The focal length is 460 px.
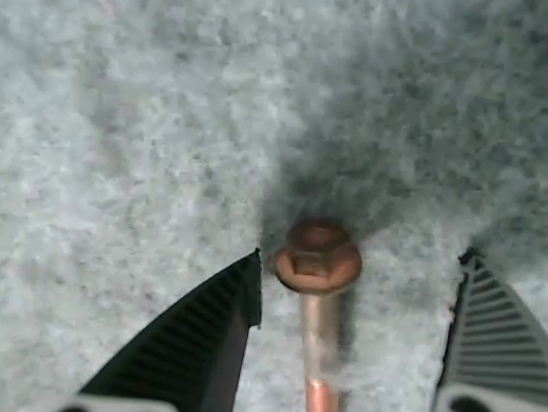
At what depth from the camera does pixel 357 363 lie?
13.2 centimetres

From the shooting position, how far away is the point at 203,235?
118 mm

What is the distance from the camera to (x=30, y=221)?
12.0cm

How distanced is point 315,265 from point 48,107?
0.232 ft

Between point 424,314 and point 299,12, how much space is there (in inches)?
3.24

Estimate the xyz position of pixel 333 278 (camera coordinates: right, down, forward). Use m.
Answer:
(0.013, 0.016, 0.102)

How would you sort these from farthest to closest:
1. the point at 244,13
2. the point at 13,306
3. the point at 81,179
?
the point at 13,306, the point at 81,179, the point at 244,13

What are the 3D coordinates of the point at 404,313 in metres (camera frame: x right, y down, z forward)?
(0.035, 0.029, 0.123)

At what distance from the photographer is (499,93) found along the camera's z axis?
97 mm

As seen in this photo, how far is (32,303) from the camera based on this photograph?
0.435ft

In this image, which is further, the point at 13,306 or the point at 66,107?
the point at 13,306

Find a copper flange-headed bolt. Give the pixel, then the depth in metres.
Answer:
(319, 326), 0.117 metres

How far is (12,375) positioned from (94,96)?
9.7 cm

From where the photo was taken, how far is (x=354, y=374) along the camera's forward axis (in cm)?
13.4

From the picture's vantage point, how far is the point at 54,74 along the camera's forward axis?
10.3cm

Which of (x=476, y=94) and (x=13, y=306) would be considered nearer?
(x=476, y=94)

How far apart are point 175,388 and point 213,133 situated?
0.177 feet

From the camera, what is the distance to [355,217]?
0.366 ft
